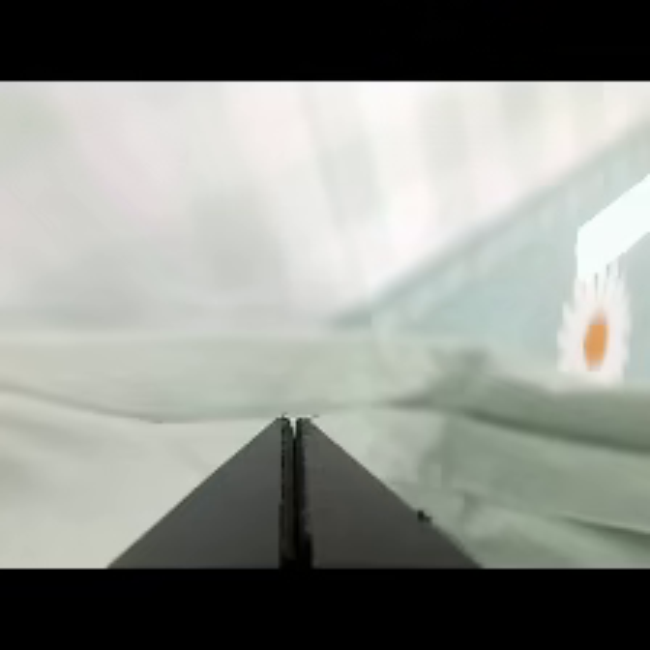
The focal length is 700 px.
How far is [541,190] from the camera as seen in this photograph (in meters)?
0.478

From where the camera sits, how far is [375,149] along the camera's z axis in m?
0.371

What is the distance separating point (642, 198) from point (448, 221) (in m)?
0.253

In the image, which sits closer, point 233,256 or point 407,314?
point 233,256

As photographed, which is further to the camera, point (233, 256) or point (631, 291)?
point (631, 291)

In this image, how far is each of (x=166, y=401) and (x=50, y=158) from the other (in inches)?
4.57

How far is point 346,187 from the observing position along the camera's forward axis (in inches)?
14.22

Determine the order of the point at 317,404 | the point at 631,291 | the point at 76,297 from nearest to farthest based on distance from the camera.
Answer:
the point at 76,297 < the point at 317,404 < the point at 631,291

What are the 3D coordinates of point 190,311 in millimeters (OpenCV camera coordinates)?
(-51, -11, 316)

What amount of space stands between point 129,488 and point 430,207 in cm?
22.8

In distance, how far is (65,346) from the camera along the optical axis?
0.928 ft

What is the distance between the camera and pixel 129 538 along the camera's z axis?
318mm

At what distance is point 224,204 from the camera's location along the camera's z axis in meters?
0.317

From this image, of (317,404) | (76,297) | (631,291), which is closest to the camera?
(76,297)

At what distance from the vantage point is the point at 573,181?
0.503m

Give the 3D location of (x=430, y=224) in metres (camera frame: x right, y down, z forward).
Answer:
(0.075, -0.065, 0.406)

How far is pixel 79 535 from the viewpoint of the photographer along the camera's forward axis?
0.996 feet

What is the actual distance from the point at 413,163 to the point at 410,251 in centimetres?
4.9

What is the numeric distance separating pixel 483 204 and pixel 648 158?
22.8cm

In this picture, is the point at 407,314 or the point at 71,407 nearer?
the point at 71,407

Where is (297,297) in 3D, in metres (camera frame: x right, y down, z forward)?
(-0.003, -0.020, 0.354)

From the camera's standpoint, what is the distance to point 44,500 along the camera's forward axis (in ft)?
0.953

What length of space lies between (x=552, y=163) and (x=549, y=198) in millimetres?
24
